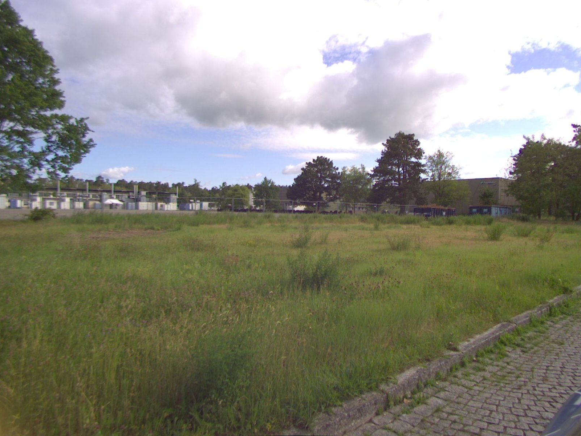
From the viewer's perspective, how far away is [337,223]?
30507mm

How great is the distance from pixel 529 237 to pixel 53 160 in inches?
1067

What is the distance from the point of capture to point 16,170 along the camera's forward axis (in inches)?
705

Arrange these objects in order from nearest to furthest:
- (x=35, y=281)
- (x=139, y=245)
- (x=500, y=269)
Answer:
(x=35, y=281)
(x=500, y=269)
(x=139, y=245)

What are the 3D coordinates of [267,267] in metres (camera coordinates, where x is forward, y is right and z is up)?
(8.14, -0.52, -1.08)

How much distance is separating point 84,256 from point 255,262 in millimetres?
4274

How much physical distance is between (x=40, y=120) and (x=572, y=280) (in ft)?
72.9

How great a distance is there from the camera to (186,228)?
1962 centimetres

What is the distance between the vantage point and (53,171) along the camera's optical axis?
72.2ft

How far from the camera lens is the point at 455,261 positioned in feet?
29.7

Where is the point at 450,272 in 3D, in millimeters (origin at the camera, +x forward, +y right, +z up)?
(7734, 3458, -1127)

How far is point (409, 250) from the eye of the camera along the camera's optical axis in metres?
12.4

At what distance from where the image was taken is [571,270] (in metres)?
8.25

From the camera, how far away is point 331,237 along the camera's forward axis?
644 inches

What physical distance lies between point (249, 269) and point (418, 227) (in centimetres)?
2046

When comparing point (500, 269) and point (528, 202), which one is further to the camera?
point (528, 202)

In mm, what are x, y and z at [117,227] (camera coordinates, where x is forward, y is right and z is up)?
(18699, -8902, -473)

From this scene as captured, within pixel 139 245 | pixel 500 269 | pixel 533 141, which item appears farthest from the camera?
pixel 533 141

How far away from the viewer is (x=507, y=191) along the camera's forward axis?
4451 centimetres

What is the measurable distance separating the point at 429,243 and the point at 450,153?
69637 mm

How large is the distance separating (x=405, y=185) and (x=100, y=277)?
2977 inches

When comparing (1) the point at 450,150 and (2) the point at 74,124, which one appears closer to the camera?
(2) the point at 74,124

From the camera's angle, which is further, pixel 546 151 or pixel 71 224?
pixel 546 151
